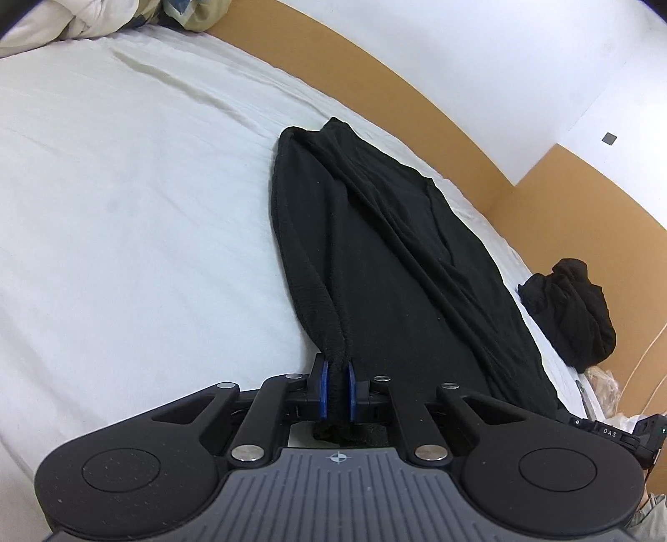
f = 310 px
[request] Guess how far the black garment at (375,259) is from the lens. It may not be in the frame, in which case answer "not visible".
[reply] Depth: 294 millimeters.
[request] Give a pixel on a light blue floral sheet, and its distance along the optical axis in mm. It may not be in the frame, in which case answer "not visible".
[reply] not visible
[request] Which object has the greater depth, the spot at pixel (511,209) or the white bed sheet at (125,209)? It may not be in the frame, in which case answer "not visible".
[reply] The spot at pixel (511,209).
